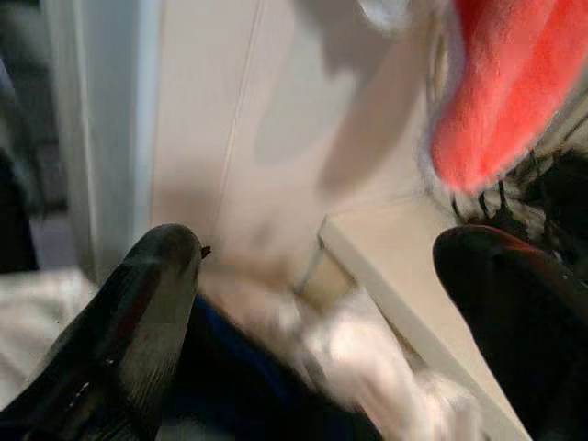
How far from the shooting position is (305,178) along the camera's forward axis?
1.155 ft

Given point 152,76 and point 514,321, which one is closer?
point 514,321

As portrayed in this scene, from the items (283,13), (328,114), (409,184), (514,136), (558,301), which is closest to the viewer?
(558,301)

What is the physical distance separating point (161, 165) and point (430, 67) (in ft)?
0.814

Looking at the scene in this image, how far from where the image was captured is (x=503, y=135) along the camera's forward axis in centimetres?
17.8

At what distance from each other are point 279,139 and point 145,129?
10.5cm

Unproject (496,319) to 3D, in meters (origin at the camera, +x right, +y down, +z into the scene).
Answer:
(0.043, 0.021, 0.078)

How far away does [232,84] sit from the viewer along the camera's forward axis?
244 millimetres

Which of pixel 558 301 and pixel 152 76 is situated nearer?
pixel 558 301

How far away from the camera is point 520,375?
0.072 meters

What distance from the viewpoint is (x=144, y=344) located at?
0.208 ft

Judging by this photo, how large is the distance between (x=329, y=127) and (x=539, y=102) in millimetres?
171

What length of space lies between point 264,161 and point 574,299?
0.864ft

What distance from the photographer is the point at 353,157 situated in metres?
0.366

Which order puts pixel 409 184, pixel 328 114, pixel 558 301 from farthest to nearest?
pixel 409 184 → pixel 328 114 → pixel 558 301

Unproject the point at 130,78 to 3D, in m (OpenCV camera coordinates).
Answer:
(-0.102, -0.086, 0.227)

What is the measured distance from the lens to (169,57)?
0.213 metres

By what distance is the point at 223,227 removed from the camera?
1.114 ft

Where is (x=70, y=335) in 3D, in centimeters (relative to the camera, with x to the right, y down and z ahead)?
(-3.7, 2.0, 6.1)

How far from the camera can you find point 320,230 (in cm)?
43.2

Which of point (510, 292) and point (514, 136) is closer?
point (510, 292)

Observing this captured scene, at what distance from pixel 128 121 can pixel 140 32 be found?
0.198 ft

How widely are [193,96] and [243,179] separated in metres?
0.089
